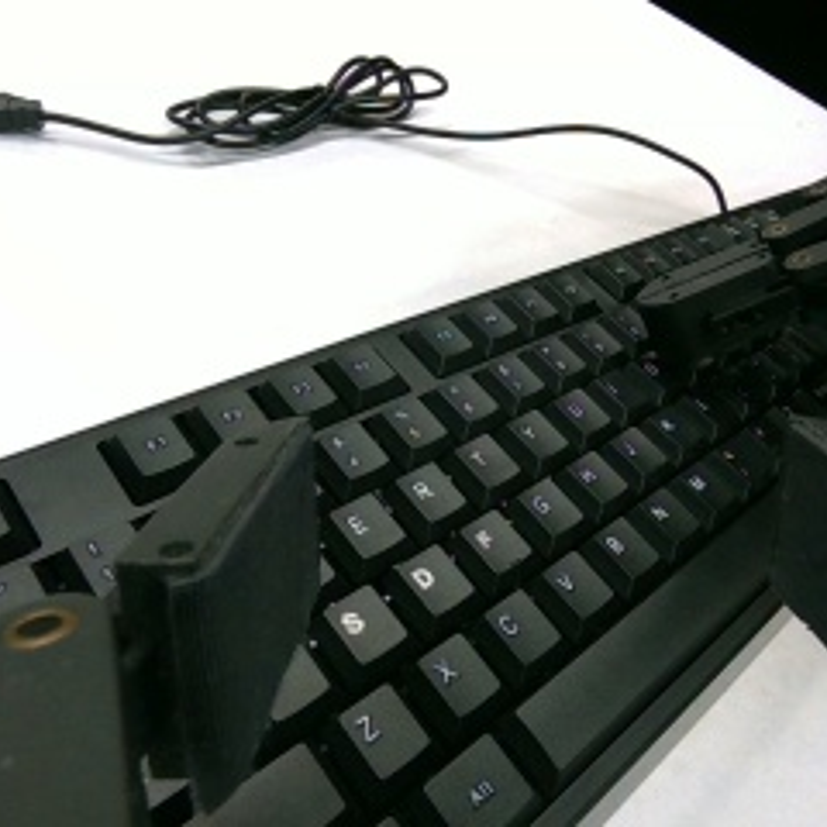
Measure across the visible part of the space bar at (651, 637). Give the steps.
Physical size ~ 1.7 cm
Endpoints: (628, 613), (680, 668)
Size in pixels = sqrt((680 - 628)**2 + (668 - 613)**2) = 76 px
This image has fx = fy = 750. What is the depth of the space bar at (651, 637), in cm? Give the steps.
Depth = focal length * physical size / size in pixels = 750 * 1.7 / 76 = 16.8 cm
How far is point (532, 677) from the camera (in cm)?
15.9
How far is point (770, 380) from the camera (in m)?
0.253
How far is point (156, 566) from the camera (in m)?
0.067
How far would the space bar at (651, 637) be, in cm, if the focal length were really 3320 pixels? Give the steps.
Depth = focal length * physical size / size in pixels = 3320 * 1.7 / 76 = 74.3 cm
